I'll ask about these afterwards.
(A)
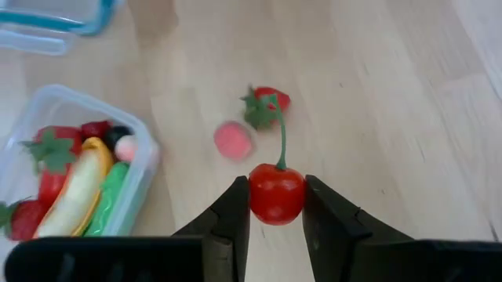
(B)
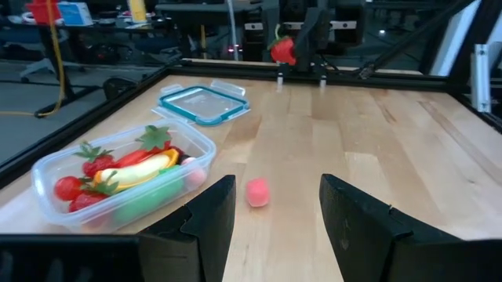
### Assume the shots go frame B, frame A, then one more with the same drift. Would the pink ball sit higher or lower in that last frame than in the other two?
higher

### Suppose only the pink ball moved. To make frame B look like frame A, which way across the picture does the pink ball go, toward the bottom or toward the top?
toward the top

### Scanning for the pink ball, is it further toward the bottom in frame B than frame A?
yes

